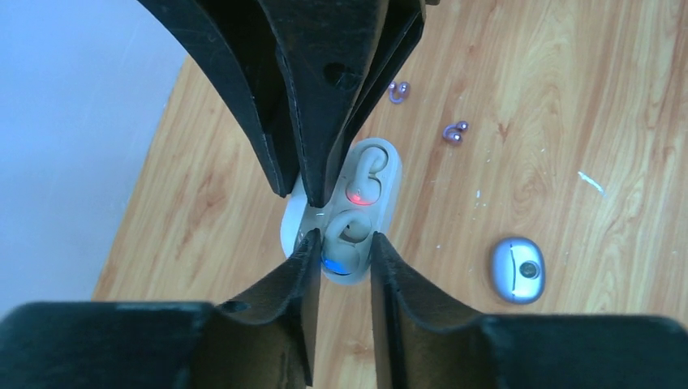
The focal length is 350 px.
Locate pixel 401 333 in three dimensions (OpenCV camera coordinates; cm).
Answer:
(1.0, 2.7, 7.1)

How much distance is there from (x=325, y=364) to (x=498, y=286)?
0.204 m

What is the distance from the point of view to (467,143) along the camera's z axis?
0.391 m

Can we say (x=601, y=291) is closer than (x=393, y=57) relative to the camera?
No

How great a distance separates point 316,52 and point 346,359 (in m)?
0.376

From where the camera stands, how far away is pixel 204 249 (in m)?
0.476

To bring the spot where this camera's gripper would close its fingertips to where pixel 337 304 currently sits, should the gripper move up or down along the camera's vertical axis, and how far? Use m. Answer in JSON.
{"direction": "down", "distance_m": 0.104}

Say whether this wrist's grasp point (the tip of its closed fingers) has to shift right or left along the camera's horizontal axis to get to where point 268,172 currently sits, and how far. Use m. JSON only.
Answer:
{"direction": "left", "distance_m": 0.028}

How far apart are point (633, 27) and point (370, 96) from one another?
394mm

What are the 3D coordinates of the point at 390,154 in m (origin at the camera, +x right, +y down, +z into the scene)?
(0.018, -0.019, 0.153)

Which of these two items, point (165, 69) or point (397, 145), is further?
point (165, 69)

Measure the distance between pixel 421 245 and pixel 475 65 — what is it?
0.721 ft

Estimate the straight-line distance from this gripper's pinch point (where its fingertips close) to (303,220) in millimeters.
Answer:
21

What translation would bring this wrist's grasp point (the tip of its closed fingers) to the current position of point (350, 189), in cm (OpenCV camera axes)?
(0.1, -2.1, 0.1)

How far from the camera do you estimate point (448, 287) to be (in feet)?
1.199

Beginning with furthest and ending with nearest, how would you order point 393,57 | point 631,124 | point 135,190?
1. point 135,190
2. point 631,124
3. point 393,57

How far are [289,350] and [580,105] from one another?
0.407 m

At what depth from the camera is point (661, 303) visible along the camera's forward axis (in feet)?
0.999

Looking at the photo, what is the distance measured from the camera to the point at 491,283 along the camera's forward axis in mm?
353

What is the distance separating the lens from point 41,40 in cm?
40.4

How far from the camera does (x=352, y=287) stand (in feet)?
1.307

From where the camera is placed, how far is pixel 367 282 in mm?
394

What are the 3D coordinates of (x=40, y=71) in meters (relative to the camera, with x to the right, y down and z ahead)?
(-0.366, -0.149, 0.409)

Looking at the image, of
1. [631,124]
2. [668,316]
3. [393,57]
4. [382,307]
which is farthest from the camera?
[631,124]

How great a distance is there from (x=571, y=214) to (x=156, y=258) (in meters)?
0.525

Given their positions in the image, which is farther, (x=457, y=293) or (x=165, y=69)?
(x=165, y=69)

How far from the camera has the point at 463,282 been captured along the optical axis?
361mm
